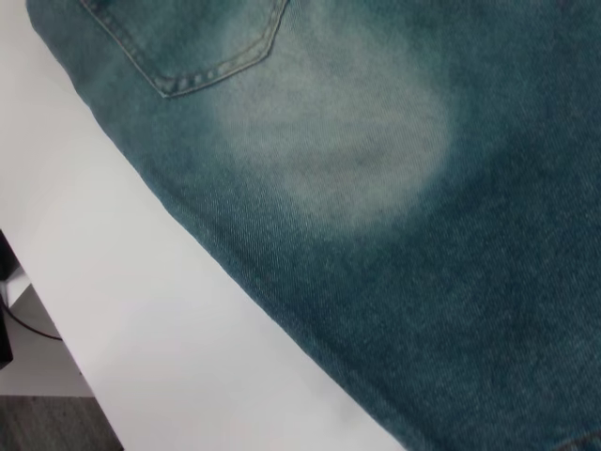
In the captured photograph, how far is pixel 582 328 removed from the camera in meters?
0.208

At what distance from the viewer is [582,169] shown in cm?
22.3

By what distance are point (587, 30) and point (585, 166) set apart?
0.192 ft

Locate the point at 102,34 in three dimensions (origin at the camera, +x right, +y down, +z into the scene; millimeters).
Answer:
(-130, -123, 366)

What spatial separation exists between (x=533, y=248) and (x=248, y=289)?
126 mm

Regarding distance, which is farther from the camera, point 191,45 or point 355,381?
point 191,45

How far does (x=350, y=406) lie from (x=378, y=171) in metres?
0.103

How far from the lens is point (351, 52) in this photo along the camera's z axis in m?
0.286

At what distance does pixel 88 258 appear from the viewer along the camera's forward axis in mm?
327

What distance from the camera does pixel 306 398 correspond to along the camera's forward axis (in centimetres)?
24.6

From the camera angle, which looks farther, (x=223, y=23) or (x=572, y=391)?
(x=223, y=23)

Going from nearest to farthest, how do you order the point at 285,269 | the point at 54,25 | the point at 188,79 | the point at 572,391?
the point at 572,391 → the point at 285,269 → the point at 188,79 → the point at 54,25

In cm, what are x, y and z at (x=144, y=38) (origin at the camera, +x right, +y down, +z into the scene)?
(-9.9, -11.5, 35.0)

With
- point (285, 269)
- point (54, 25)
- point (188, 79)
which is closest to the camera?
point (285, 269)

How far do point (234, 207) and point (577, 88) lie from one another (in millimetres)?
162

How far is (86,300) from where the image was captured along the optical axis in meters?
0.319

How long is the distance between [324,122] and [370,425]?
14.2cm

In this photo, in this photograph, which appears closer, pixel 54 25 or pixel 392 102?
pixel 392 102

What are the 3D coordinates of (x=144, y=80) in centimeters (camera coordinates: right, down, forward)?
(-9.7, -8.7, 34.0)

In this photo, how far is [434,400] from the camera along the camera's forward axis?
0.734 ft

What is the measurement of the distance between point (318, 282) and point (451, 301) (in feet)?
0.194

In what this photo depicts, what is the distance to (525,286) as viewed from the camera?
8.69 inches

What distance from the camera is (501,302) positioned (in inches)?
8.77
